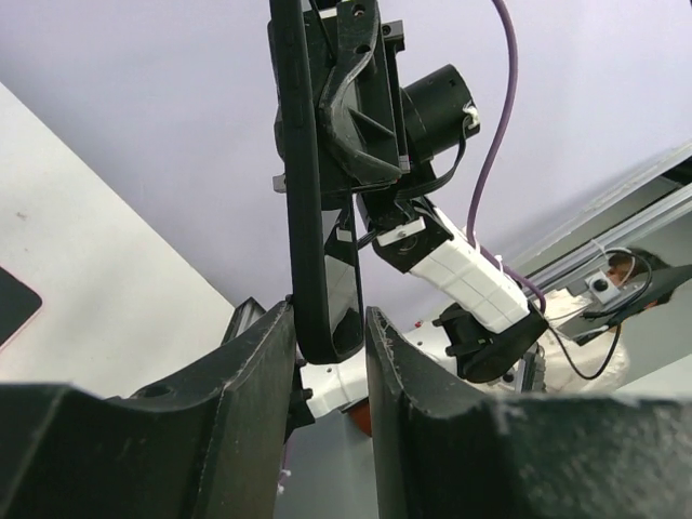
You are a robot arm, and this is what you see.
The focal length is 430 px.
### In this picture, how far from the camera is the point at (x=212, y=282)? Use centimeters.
82.1

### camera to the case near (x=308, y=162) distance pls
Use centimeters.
14.8

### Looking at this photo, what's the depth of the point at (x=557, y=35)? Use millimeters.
683

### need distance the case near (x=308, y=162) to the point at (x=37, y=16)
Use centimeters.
71.2

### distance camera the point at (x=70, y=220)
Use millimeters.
571

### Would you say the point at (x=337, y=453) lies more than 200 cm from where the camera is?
No.

